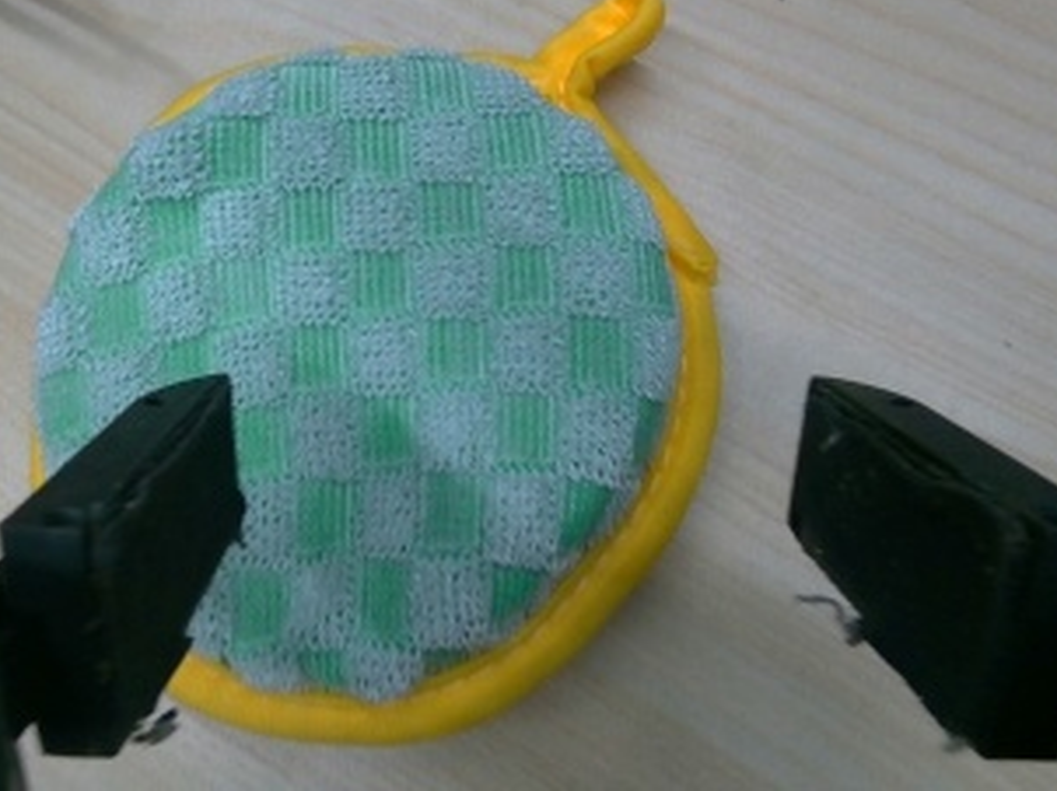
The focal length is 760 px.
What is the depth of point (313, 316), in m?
0.11
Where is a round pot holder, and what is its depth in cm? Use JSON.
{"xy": [376, 337], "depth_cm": 11.3}
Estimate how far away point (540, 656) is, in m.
0.12
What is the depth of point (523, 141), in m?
0.12
